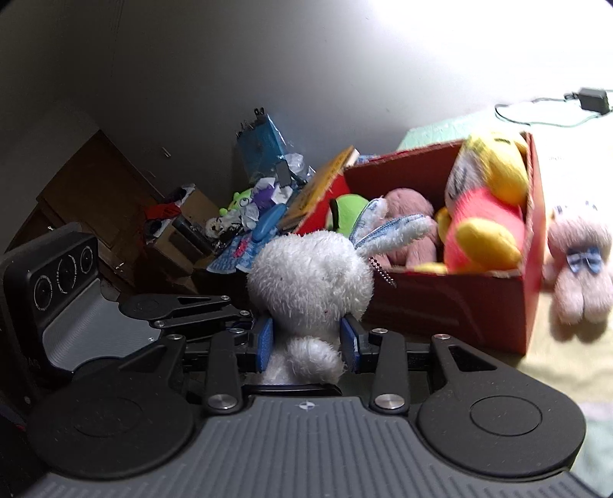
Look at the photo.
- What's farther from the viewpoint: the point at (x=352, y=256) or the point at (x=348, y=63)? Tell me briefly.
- The point at (x=348, y=63) is further.
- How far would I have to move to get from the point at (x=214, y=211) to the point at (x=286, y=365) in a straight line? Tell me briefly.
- That's roughly 1.333 meters.
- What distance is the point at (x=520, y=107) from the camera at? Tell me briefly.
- Approximately 0.455 meters.
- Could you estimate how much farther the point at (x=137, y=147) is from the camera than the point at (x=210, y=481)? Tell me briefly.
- My estimate is 1.815 meters.
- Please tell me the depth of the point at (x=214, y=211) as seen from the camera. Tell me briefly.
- Approximately 1.368 meters.
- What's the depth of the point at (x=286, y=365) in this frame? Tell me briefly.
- I'd say 0.140 meters.
